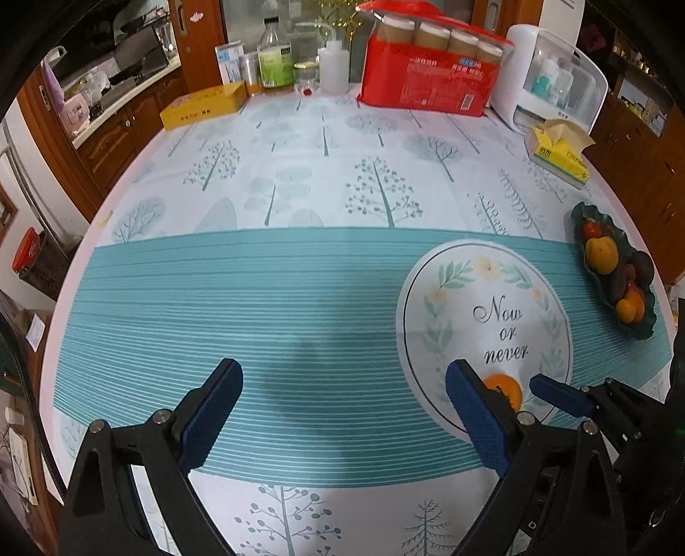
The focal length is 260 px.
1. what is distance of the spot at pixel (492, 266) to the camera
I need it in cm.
23.7 centimetres
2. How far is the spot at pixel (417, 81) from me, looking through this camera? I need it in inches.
13.7 inches
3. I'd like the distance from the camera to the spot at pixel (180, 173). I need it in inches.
12.2 inches
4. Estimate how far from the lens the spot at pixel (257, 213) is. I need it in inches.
10.4 inches
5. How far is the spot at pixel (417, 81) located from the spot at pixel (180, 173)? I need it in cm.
43.0 centimetres
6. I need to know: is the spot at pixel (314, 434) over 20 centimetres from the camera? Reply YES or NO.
NO
